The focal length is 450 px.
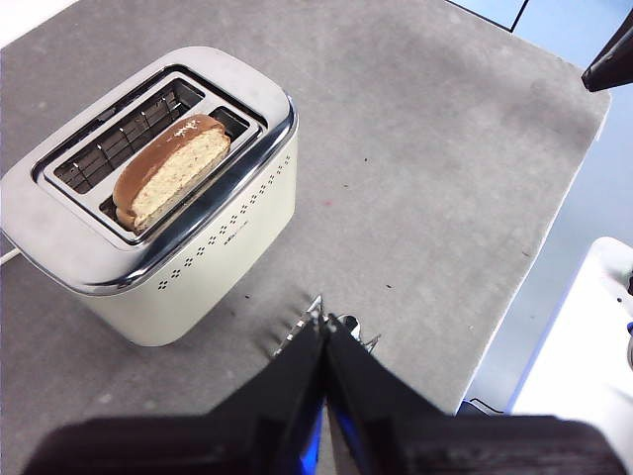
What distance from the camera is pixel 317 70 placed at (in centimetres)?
69.1

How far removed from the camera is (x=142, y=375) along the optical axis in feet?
1.54

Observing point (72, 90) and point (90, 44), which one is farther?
point (90, 44)

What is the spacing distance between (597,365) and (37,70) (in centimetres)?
82.2

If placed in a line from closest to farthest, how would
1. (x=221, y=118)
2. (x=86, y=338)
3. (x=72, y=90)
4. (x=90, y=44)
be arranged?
(x=221, y=118) → (x=86, y=338) → (x=72, y=90) → (x=90, y=44)

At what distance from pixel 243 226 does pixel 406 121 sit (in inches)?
13.55

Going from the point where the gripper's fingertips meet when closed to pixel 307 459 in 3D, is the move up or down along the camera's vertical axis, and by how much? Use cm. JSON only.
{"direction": "down", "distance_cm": 2.2}

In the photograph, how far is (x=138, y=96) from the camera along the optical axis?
413 mm

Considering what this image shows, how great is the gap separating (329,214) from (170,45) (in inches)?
14.66

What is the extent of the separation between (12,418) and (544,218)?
2.130 feet

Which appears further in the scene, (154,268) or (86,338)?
(86,338)

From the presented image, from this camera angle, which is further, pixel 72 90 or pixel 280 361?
pixel 72 90

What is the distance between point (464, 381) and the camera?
1.604ft

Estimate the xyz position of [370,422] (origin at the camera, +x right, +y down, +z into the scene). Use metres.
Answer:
(0.007, 0.028, 0.070)

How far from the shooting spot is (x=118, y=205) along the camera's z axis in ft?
1.07

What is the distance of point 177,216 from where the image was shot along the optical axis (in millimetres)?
354

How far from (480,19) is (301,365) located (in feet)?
2.74

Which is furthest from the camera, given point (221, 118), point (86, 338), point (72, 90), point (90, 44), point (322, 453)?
point (90, 44)

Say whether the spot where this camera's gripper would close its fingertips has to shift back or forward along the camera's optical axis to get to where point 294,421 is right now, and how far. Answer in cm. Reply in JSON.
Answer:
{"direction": "back", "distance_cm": 5.1}

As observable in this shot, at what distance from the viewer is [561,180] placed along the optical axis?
2.049 ft

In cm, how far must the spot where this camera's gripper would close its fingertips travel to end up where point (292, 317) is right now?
38.4

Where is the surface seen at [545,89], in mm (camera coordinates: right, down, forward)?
(346, -232, 706)

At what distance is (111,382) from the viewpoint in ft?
1.52

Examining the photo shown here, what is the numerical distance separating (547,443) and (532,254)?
1.848 feet

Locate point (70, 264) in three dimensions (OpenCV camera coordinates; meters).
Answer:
(-0.186, 0.020, 0.331)

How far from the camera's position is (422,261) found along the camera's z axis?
1.815ft

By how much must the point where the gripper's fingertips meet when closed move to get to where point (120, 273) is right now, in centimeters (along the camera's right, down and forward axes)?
(-14.9, -0.1, 19.7)
